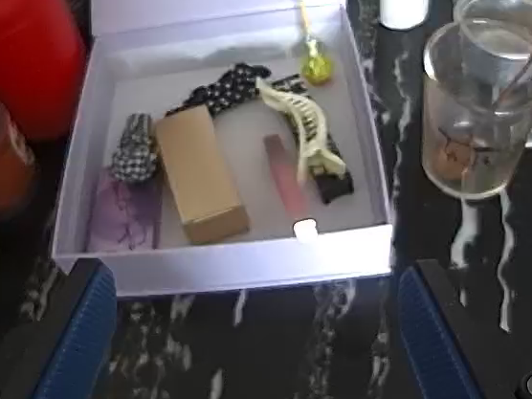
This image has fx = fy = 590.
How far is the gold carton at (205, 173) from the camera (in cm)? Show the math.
True size ≈ 4.6 cm
Opposite edges: (168, 186), (228, 166)
Apparent size = √((228 - 168)² + (186 - 166)²) = 63 px
Depth = focal length × true size / apparent size = 590 × 4.6 / 63 = 43.1 cm
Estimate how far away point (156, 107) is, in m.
0.518
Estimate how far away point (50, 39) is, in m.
0.455
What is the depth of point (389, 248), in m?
0.365
